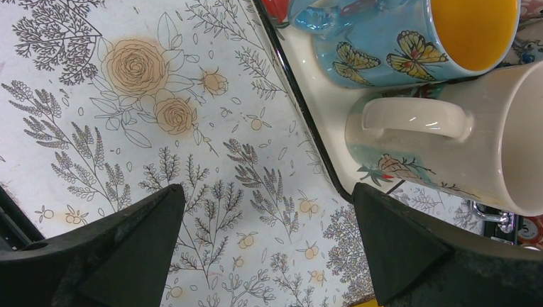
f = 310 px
is pixel [13, 115] further away than 16 inches from cam
(yes/no) -> no
Compute the depth of pixel [190, 69] in camera coordinates. Use inches. Digits only. -> 9
what is the distance from camera to pixel [260, 186] minus the distance to pixel [347, 22]
Use inches. Digits only. -> 2
Depth to pixel [74, 135], please. Use inches. Digits only. -> 8
Which one is more in the foreground, pixel [118, 63] or pixel [461, 259]? -> pixel [461, 259]
Work out how far pixel [260, 186] is from pixel [190, 69]. Use inches. Digits only. -> 4
